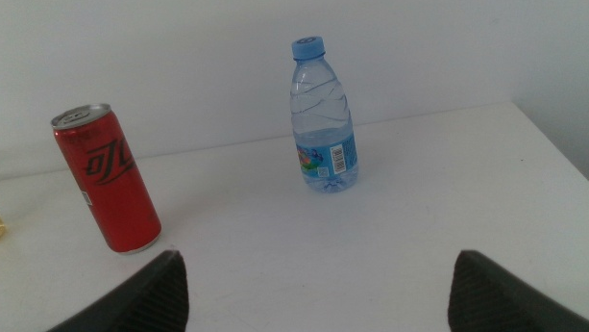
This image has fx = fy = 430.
Give me the range from the camera to the red can at (105, 177). Report lengths in millimetres. -> ~408 millimeters
How far off is the red can at (105, 177) from the spot at pixel (345, 257)? Report lengths in millimetres. -> ~235 millimeters
If I'm looking through this camera, how far away is the spot at pixel (553, 203)? Report lengths in millimetres. -> ~400 millimeters
Which of the spot at pixel (345, 257) or the spot at pixel (171, 130) is the shorter distance from the camera? -> the spot at pixel (345, 257)
Is the spot at pixel (336, 183) farther from the camera than the spot at pixel (216, 66)? -> no
Estimate the distance that separates the spot at pixel (422, 47) and the spot at pixel (553, 203). Report lengths in millimetres. -> ~272 millimeters
Please report the distance between the lens and the spot at pixel (422, 47). Report lengths in millimetres. -> ~582 millimeters
